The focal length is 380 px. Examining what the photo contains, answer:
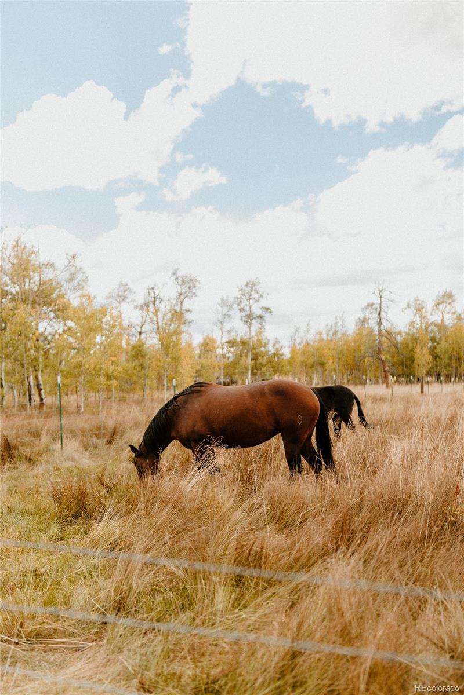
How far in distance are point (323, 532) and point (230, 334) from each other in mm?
36641

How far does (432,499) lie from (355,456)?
1.71m

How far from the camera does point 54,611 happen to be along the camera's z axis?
220 cm

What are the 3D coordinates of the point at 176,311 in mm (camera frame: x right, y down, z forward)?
(-3856, -2524, 26219)

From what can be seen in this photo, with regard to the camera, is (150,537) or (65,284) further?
(65,284)

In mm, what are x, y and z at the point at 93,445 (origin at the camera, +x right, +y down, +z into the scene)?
(-3132, 2204, 8492)

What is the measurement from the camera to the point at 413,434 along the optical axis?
5.20 metres

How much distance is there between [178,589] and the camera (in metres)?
2.31

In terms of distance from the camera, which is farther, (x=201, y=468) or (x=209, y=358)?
(x=209, y=358)

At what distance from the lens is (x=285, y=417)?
4.44 m

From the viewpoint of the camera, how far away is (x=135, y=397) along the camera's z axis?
2416 cm

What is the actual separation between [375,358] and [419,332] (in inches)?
331

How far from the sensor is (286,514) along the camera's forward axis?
319 centimetres

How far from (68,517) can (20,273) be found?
53.7 feet

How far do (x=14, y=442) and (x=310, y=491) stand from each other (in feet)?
22.7

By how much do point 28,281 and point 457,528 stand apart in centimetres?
2125

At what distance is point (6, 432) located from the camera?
8.85 meters

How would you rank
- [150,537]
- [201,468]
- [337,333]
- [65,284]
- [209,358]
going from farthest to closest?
1. [337,333]
2. [209,358]
3. [65,284]
4. [201,468]
5. [150,537]

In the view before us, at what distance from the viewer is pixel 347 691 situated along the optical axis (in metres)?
1.33

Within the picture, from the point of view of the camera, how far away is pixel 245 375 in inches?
1384

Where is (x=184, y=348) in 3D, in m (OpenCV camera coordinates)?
(-2.82, 0.05, 22.44)

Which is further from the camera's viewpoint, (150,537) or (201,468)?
(201,468)

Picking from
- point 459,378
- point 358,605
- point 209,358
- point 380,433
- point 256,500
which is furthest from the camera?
point 459,378
